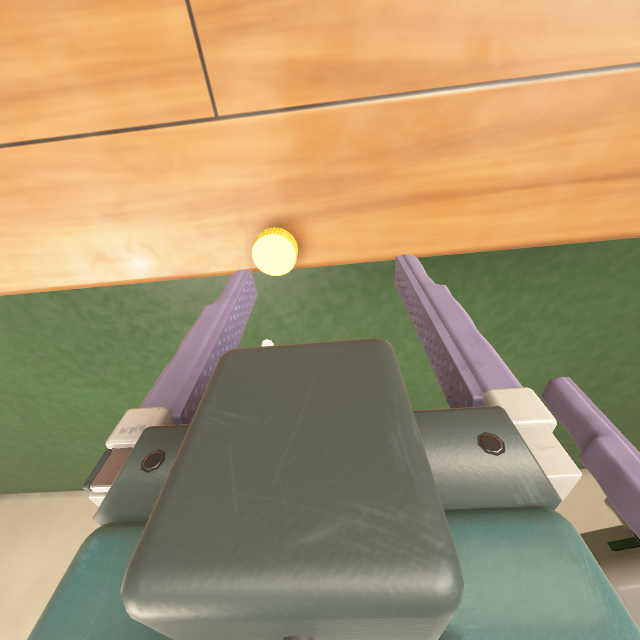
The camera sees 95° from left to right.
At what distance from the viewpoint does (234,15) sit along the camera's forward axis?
155 mm

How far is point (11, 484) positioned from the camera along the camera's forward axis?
6.761 feet

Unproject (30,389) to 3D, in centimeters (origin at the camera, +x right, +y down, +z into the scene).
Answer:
(-146.4, 35.2, 146.2)

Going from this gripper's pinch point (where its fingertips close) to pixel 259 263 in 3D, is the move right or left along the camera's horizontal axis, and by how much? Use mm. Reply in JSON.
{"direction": "left", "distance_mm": 49}

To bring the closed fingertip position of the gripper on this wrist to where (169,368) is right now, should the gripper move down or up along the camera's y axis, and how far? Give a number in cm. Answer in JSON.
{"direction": "down", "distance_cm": 4.2}

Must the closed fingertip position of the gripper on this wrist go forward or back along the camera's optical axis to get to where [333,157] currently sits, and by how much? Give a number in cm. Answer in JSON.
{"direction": "forward", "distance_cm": 2.7}

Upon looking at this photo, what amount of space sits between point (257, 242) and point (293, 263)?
30 millimetres

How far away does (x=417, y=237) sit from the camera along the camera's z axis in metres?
0.23

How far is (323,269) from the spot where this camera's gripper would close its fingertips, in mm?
911

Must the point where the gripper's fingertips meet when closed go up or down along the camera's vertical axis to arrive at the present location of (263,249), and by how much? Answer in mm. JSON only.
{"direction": "up", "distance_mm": 27}

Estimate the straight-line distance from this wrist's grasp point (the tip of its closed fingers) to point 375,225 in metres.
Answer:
0.08

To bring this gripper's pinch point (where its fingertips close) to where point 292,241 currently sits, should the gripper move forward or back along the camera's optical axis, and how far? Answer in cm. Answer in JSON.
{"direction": "forward", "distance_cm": 5.2}

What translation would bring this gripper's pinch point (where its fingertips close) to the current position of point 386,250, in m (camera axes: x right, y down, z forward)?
(0.051, -0.030, 0.065)

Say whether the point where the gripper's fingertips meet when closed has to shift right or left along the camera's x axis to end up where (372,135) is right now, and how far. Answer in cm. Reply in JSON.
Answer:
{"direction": "right", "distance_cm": 3.2}

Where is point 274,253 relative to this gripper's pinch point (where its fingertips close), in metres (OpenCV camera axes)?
(-0.036, -0.024, 0.050)

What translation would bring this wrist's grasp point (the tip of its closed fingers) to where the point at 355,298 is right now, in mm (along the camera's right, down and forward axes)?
(137, -59, 969)

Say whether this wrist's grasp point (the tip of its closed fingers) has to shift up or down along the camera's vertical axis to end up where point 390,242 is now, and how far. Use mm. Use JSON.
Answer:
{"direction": "up", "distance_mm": 36}

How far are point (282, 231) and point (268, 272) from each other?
3.3cm

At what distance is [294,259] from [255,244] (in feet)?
0.10

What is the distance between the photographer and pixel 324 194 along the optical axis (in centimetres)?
20.7
